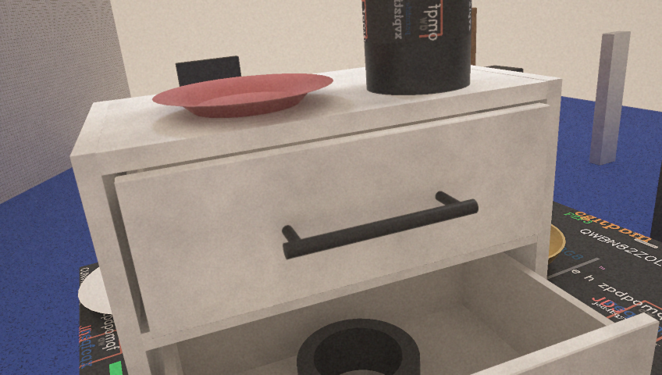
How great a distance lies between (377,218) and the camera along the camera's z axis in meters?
0.376

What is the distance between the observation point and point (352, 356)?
47.9 centimetres

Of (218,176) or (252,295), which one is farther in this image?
(252,295)

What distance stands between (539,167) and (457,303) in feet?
0.699

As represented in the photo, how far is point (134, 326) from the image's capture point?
0.346 m

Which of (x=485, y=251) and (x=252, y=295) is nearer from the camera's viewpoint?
(x=252, y=295)

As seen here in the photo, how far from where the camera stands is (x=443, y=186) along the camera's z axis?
38.8 cm

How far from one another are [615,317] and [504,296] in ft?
0.529

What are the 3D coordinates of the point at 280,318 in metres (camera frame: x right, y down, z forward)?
(-0.049, 0.127, 0.492)

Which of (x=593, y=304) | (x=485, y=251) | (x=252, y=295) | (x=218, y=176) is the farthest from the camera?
(x=593, y=304)

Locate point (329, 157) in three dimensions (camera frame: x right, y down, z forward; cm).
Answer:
(-0.1, -2.1, 34.7)

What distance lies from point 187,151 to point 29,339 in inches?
88.39

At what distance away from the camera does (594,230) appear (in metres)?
0.749

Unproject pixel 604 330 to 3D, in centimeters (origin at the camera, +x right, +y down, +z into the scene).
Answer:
(18.4, 9.6, 34.0)

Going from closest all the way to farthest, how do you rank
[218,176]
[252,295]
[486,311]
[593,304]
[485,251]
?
[218,176]
[252,295]
[485,251]
[486,311]
[593,304]

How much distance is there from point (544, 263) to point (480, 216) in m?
0.108

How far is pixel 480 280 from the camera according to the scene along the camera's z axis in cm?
52.7

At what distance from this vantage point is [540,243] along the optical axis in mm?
460

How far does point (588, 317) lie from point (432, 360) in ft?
0.508

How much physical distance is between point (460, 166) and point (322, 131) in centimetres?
11.4

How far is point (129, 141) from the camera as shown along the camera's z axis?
0.326 m

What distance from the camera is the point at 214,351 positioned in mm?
477

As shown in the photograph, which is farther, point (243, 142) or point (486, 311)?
point (486, 311)
